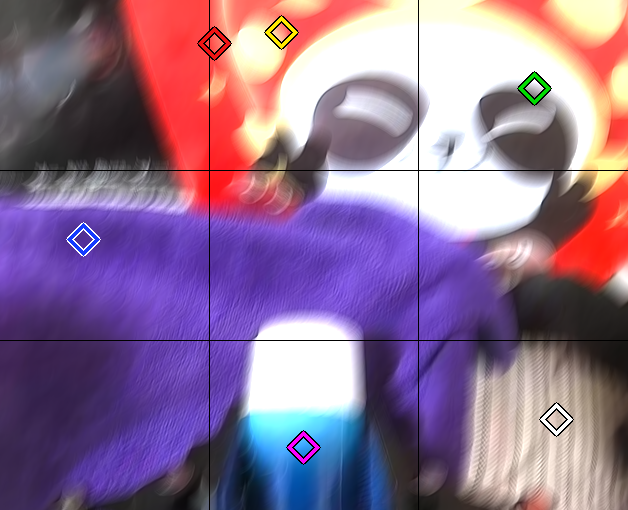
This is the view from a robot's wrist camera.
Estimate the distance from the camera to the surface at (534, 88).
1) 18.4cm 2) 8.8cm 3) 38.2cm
2)
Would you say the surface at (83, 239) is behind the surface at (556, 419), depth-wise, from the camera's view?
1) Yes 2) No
1)
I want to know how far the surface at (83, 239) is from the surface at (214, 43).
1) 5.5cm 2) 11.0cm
2)
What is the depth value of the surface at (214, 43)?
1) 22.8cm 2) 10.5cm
2)
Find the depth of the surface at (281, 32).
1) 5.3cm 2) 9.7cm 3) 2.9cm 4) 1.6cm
2)
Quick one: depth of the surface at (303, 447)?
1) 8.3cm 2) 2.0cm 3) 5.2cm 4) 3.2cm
1)
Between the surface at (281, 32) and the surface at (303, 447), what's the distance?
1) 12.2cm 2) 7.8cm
1)
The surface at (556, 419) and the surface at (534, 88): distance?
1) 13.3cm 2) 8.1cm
1)
